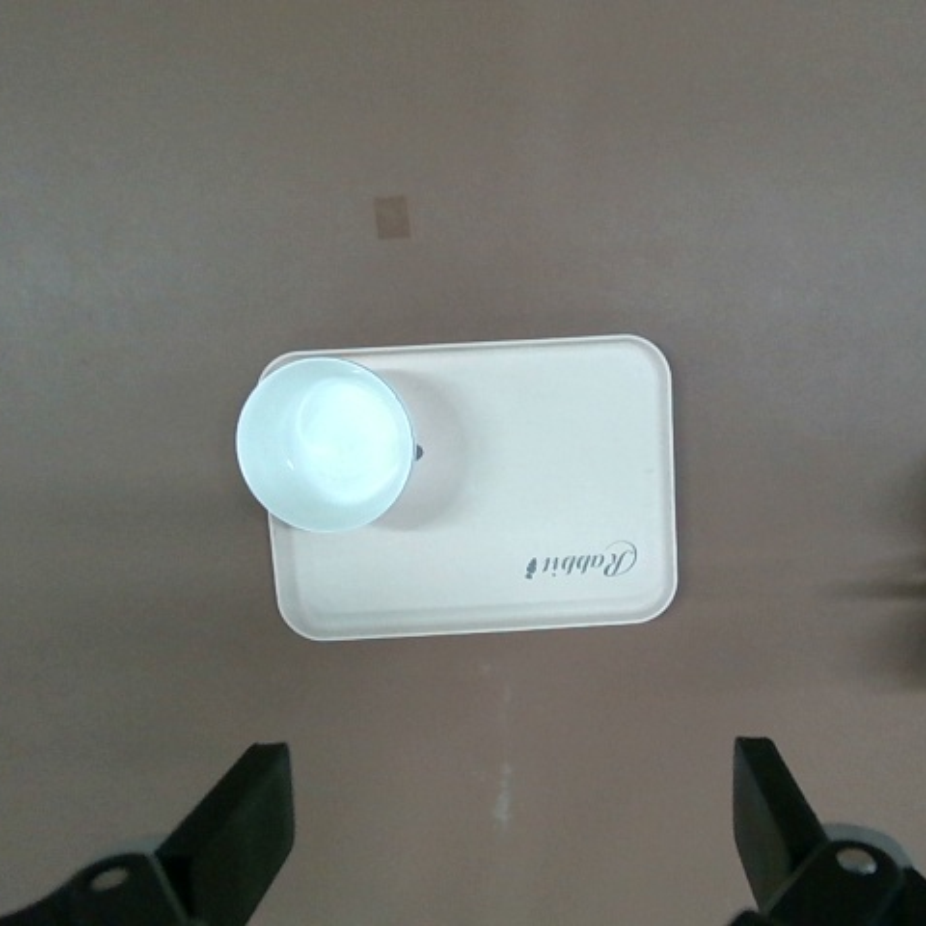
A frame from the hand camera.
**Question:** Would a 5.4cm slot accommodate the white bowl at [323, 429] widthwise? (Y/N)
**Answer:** N.

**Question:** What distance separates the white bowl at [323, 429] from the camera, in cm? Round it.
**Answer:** That's 54cm.

